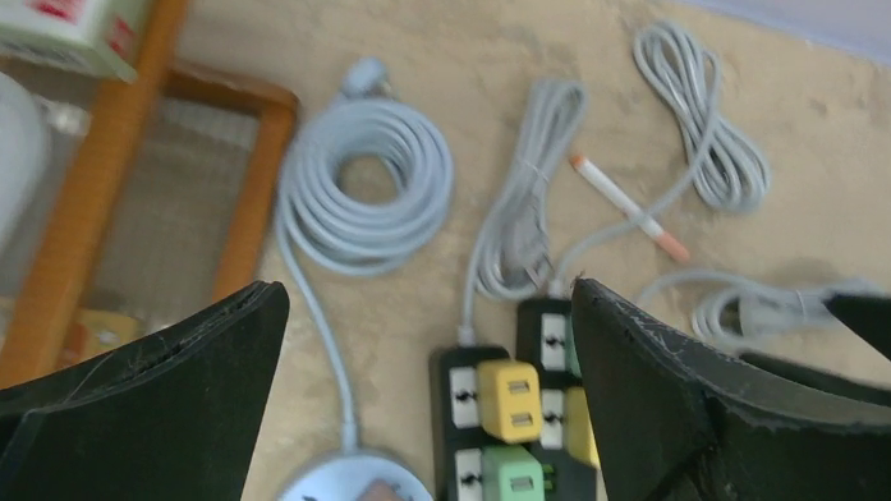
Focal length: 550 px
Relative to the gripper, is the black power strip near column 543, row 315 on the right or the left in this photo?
right
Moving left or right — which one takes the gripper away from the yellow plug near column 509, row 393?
left
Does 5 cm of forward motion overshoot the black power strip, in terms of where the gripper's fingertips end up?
no
